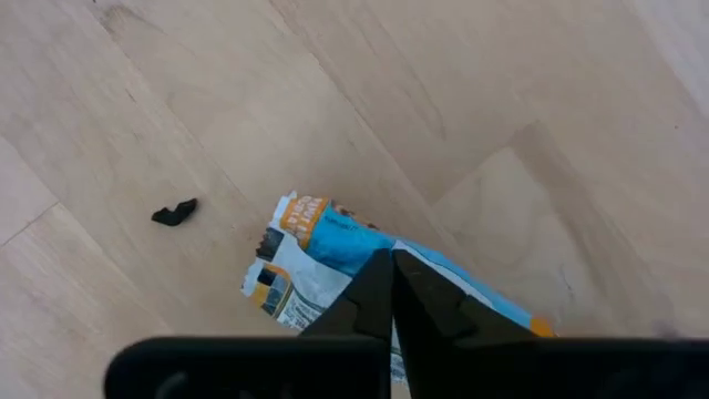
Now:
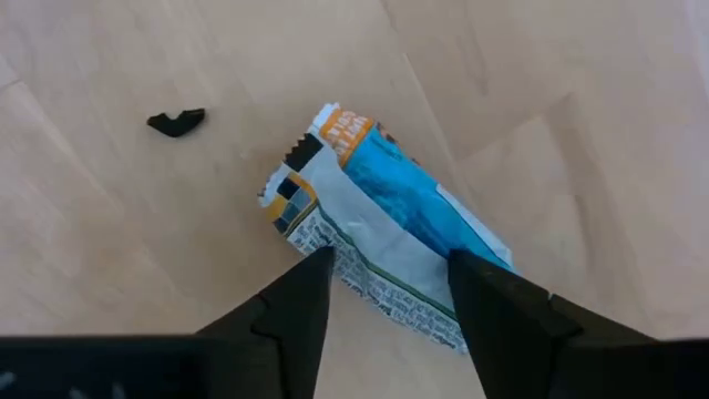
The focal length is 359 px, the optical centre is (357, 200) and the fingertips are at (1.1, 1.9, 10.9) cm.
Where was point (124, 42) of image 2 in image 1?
[128, 156]
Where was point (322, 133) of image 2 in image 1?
[283, 223]
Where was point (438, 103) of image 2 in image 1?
[400, 156]
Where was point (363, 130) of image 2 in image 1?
[318, 211]
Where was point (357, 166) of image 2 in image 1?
[317, 246]
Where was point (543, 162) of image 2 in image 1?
[519, 188]
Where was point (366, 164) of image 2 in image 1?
[324, 242]
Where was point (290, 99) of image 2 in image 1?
[265, 177]
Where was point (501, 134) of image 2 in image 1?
[469, 171]
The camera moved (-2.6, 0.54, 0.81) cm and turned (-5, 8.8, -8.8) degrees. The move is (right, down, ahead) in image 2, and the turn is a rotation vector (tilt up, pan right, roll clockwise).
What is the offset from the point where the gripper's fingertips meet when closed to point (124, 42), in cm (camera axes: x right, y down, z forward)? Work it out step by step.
Match in image 1: (128, 156)
Lens distortion: small
Without the rotation = (128, 156) rotated by (5, -8.8, 8.8) degrees = (49, 72)
Shift in x = 49 - 124 = -75 px
Pixels from centre = 49 - 357 = -308 px
Depth = (focal length * move right - pixels from centre * move ahead) / shift = (359 * (-2.6) - (-308) * 0.81) / (-75) = (-933.4 - (-249.48)) / (-75) = -683.92 / (-75) = 9.1 cm
Right of the camera = (x - centre x) * depth / focal length = (124 - 357) * 9.1 / 359 = -5.9 cm
Down from the camera = (y - centre y) * depth / focal length = (42 - 200) * 9.1 / 359 = -4.0 cm
Offset = (right, down, depth) - fingertips = (-5.9, -4.0, 9.1) - (1.1, 1.9, 10.9) = (-7.0, -5.9, -1.8) cm
Would closing now pinch that exact spot? no
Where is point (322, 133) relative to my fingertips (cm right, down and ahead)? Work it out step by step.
Match in image 1: (283, 223)
Lens distortion: small
Without the rotation = (283, 223) rotated by (5, -8.8, 8.8) degrees = (223, 176)
Shift in x = 223 - 322 = -99 px
Pixels from centre = 223 - 357 = -134 px
Depth = (focal length * move right - pixels from centre * move ahead) / shift = (359 * (-2.6) - (-134) * 0.81) / (-99) = (-933.4 - (-108.54)) / (-99) = -824.86 / (-99) = 8.3 cm
Right of the camera = (x - centre x) * depth / focal length = (322 - 357) * 8.3 / 359 = -0.8 cm
Down from the camera = (y - centre y) * depth / focal length = (133 - 200) * 8.3 / 359 = -1.5 cm
Offset = (right, down, depth) - fingertips = (-0.8, -1.5, 8.3) - (1.1, 1.9, 10.9) = (-1.9, -3.4, -2.6) cm
Would closing now pinch that exact spot? no
